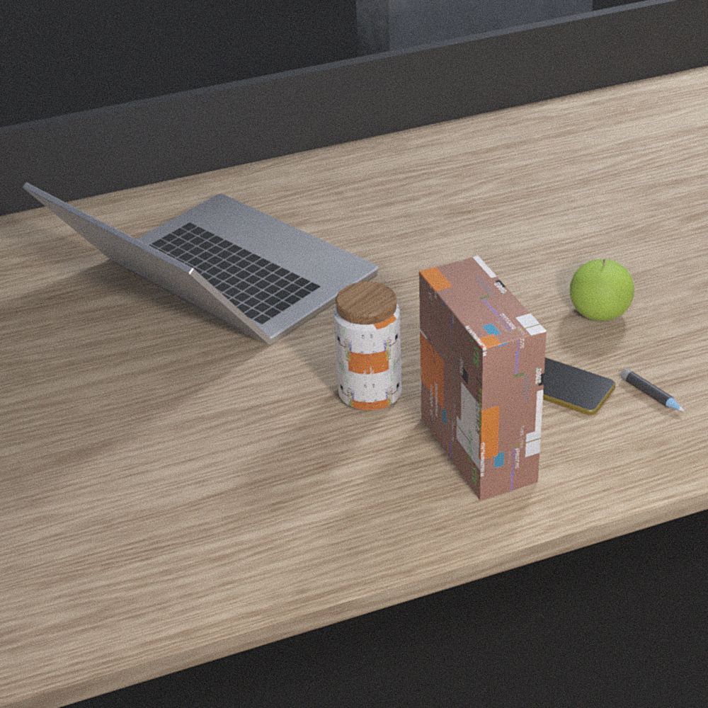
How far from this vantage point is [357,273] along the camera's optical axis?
1.840 m

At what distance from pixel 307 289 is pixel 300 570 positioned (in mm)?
504

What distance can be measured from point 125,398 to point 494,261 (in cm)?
55.2

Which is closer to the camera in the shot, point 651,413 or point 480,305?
point 480,305

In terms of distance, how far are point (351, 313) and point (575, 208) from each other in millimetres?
567

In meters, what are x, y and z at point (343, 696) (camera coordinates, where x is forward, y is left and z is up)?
(2.052, 0.017, -0.522)

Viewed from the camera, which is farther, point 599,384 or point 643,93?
point 643,93

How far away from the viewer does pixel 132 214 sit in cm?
201.2

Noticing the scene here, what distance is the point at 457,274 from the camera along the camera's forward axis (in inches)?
57.96

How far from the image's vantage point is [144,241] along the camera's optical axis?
192.8 cm

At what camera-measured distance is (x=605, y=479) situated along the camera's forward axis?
1.511 meters

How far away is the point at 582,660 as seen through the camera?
82.21 inches

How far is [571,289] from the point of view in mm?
1732

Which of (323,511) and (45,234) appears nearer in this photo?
(323,511)

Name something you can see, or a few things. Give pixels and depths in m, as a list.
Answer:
- jar (367, 345): 1.559 m
- marker (650, 389): 1.614 m

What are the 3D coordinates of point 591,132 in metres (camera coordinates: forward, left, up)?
(2.155, -0.380, 0.354)

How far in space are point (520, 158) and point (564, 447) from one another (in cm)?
68.1

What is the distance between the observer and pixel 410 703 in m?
2.036
